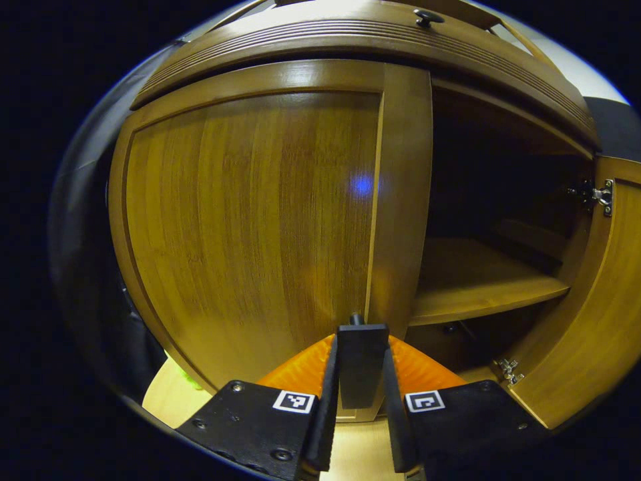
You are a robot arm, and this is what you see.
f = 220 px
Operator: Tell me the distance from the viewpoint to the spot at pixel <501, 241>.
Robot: 0.313 m.
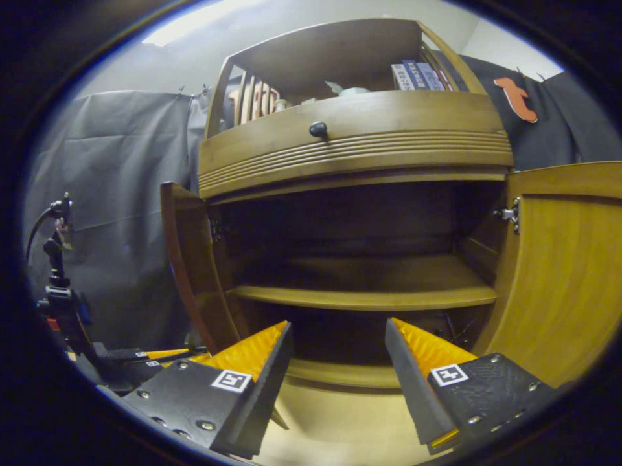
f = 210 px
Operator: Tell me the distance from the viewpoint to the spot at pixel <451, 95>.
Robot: 0.201 m.
